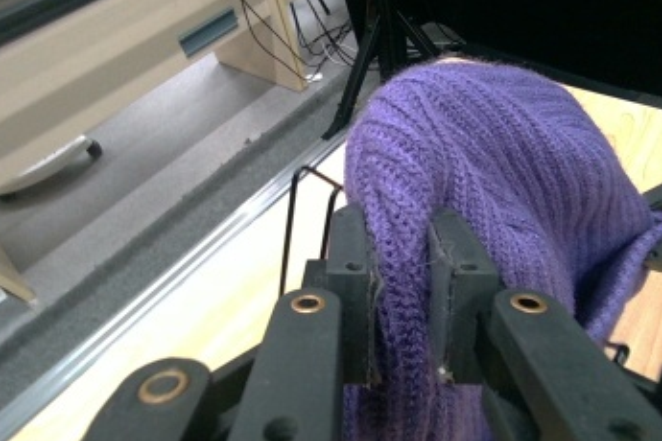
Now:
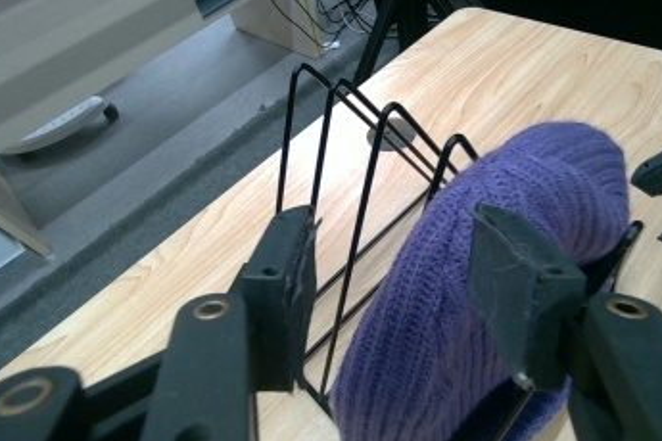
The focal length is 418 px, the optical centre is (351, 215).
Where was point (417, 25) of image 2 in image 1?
[397, 56]
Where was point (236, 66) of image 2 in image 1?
[220, 100]
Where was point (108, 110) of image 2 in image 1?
[91, 147]
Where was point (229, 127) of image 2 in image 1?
[215, 162]
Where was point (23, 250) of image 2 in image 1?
[5, 296]
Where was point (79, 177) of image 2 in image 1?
[63, 217]
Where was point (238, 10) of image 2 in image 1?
[222, 47]
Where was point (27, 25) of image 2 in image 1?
[11, 73]
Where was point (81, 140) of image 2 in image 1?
[64, 179]
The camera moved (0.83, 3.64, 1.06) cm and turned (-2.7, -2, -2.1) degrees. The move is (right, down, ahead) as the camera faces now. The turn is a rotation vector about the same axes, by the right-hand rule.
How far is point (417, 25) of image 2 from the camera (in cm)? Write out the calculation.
Same point in image 1: (397, 56)
Lens distortion: small
With the camera's turn undone = (397, 56) rotated by (2.7, 2, 2.1) degrees = (419, 34)
Parallax in y = 34 - 25 = 9 px, too small to triangulate
Depth by eye ≈ 145.1 cm
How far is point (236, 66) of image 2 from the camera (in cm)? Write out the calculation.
Same point in image 1: (220, 100)
Lens distortion: small
With the camera's turn undone = (220, 100) rotated by (2.7, 2, 2.1) degrees = (239, 75)
Parallax in y = 75 - 66 = 9 px, too small to triangulate
Depth by eye ≈ 166.3 cm
